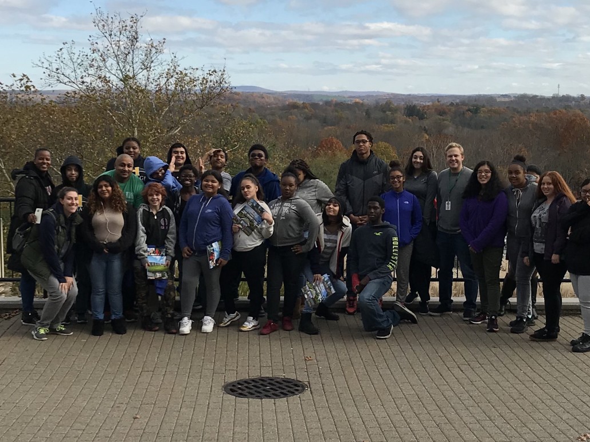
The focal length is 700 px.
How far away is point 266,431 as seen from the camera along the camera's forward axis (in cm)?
525

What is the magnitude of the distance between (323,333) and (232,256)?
1.35 meters

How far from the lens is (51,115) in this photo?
25111 mm

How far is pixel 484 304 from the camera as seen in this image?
8.27m

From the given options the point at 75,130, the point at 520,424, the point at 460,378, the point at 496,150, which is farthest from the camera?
the point at 496,150

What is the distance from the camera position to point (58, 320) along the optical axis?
771 cm

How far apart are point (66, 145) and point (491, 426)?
22787 millimetres

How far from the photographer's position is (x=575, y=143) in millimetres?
72019

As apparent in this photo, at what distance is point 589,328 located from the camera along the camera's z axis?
7.31m

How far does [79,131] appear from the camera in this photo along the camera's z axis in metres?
25.0

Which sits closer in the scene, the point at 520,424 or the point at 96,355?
the point at 520,424

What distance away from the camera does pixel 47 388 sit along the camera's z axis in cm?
614

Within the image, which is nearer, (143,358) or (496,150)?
(143,358)

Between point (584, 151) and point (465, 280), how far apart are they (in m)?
67.2

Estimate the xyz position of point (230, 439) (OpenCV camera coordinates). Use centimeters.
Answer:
(-47, 159, 509)

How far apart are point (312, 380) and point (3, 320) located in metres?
4.06

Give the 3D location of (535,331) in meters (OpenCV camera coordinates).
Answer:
(2.73, 1.25, 7.95)

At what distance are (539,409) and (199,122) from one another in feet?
75.1

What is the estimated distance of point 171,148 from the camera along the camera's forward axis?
8693 millimetres

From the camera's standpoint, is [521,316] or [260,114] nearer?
[521,316]

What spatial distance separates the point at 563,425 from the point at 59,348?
4.89 meters

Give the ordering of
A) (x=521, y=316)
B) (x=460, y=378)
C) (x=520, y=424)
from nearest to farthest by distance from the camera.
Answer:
(x=520, y=424)
(x=460, y=378)
(x=521, y=316)

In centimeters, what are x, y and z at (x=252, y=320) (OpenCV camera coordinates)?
(-48, 114, 796)
